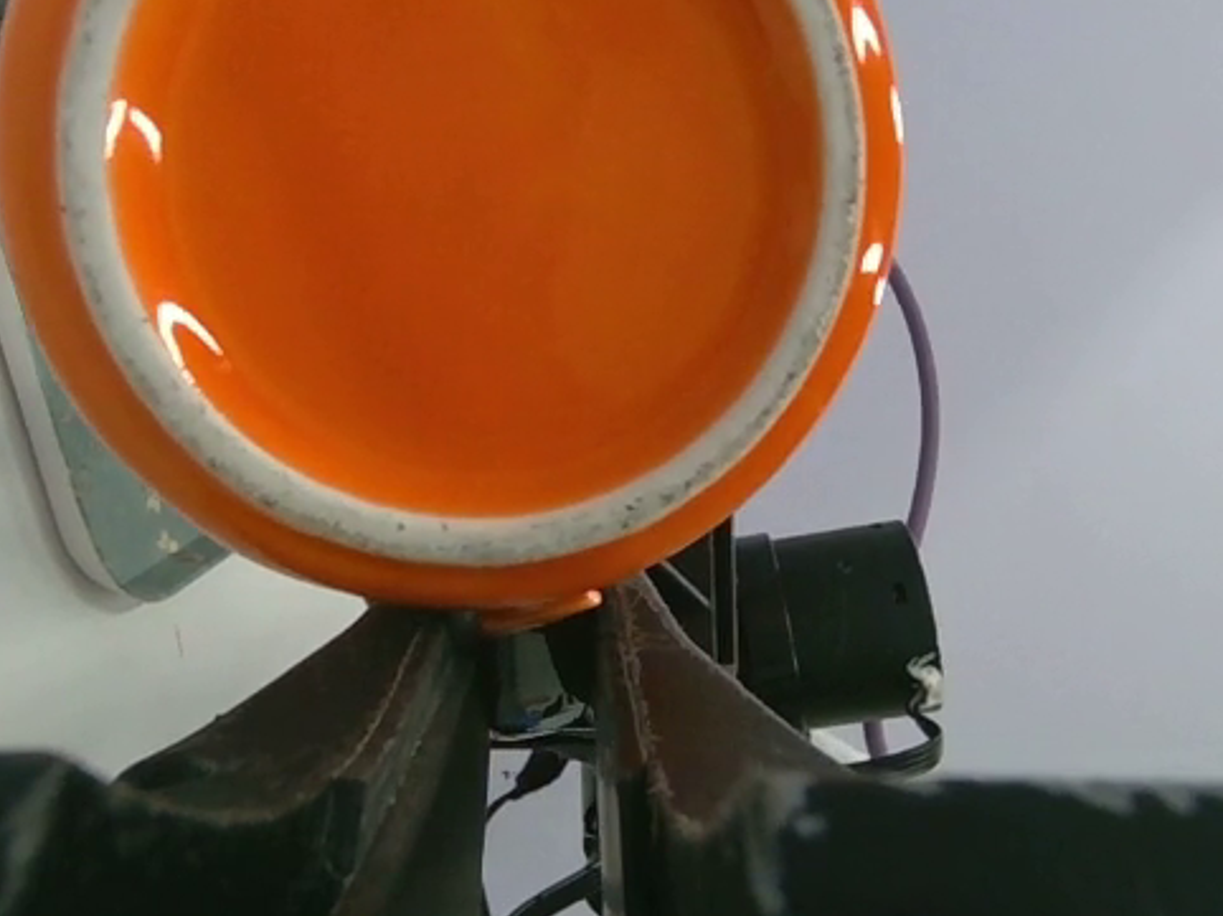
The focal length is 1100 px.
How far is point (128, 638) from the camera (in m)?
0.471
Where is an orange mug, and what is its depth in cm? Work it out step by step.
Location: (447, 102)
Opposite edges: (1, 218), (894, 218)
Apparent size = 894 − 1 = 893 px
Real size ≈ 8.5 cm
Depth = focal length × real size / apparent size = 1100 × 8.5 / 893 = 10.5 cm
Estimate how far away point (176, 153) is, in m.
0.107
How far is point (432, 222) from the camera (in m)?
0.111
